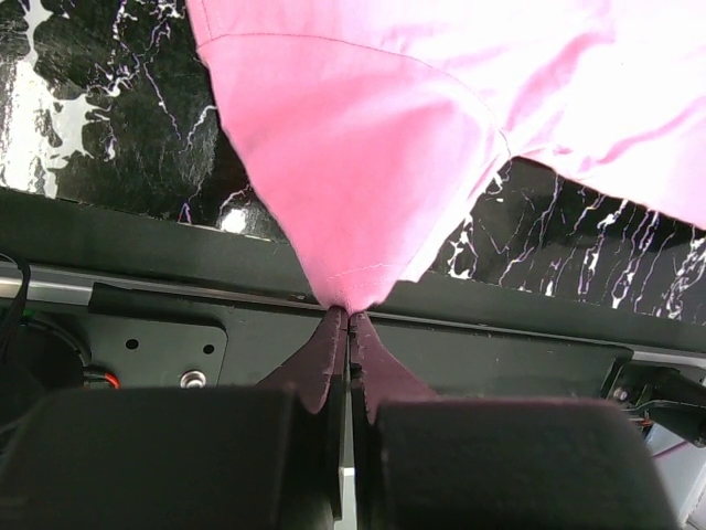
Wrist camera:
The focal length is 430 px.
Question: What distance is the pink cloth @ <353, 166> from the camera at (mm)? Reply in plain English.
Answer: From the lens, the pink cloth @ <353, 166> is about 239 millimetres away.

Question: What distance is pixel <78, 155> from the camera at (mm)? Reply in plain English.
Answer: From the lens, pixel <78, 155> is about 199 millimetres away.

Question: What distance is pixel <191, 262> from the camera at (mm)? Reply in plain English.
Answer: From the lens, pixel <191, 262> is about 241 millimetres away.

